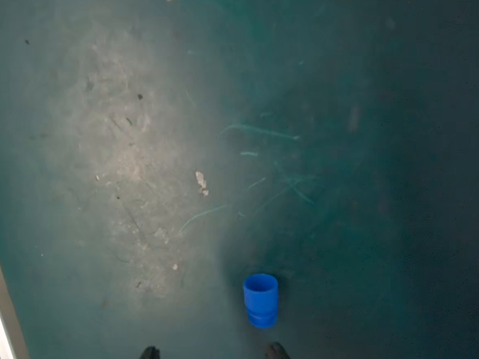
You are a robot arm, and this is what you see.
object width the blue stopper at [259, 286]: 1.5 cm
